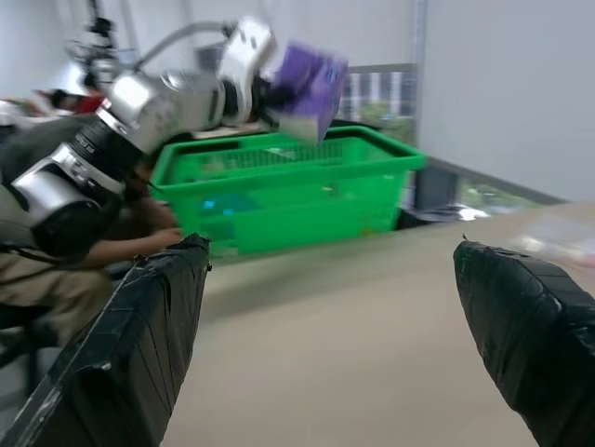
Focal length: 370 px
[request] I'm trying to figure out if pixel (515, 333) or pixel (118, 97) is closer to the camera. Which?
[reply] pixel (515, 333)
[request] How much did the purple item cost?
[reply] I can't tell its price from the photo.
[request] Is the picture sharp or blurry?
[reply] Blurry, with motion blur
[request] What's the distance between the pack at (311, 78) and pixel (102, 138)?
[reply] around 23 centimeters
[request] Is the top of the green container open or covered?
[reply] The top of the green container is open.
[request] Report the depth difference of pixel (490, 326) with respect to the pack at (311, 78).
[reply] around -33 centimeters
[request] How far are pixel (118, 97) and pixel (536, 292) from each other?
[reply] around 35 centimeters
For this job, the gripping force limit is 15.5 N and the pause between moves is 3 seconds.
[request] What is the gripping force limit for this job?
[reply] The gripping force limit is 15.5 N.
